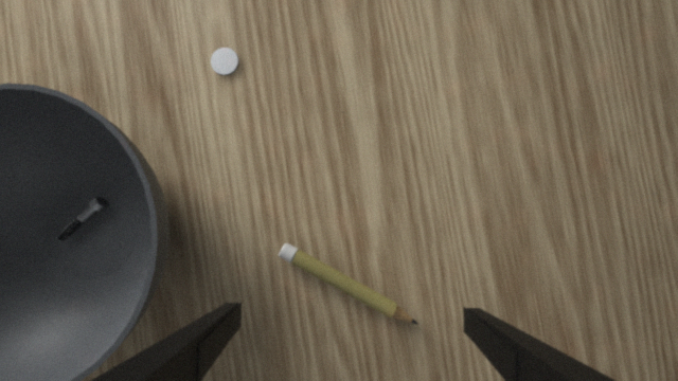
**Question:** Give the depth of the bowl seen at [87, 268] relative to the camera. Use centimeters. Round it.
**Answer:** I'd say 19cm.

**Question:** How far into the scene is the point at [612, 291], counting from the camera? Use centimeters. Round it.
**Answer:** Somewhere near 18cm.

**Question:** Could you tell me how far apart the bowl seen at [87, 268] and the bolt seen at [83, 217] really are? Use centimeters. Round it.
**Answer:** My estimate is 4cm.

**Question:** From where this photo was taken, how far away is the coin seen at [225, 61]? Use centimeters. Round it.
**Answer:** Somewhere near 19cm.

